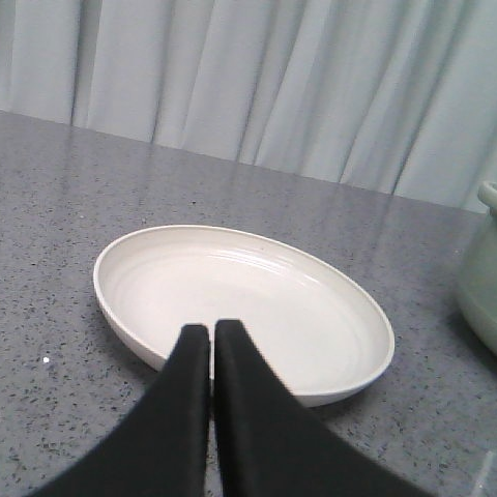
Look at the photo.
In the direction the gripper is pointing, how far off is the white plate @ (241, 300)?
22.0 centimetres in the pointing direction.
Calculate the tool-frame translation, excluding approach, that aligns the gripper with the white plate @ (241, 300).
It's 2.8 centimetres right and 11.3 centimetres down in the gripper's frame.
